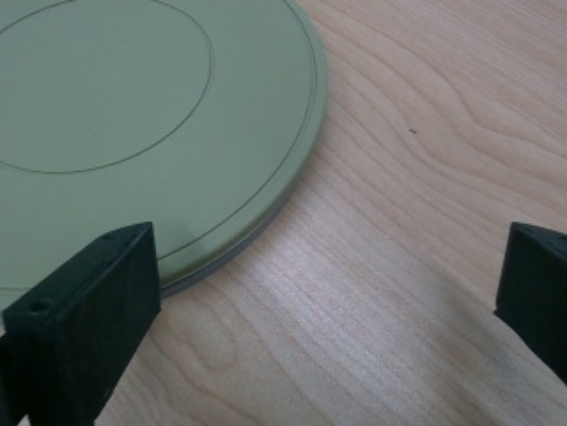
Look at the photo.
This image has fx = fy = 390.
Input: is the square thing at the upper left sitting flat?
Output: It's round, not square.
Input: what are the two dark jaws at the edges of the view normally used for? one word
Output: gripping
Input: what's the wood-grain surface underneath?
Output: The wood-grain surface is under the round green disc.
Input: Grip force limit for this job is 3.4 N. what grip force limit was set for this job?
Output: The grip force limit is 3.4 N.
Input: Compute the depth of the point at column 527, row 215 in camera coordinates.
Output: 122 mm
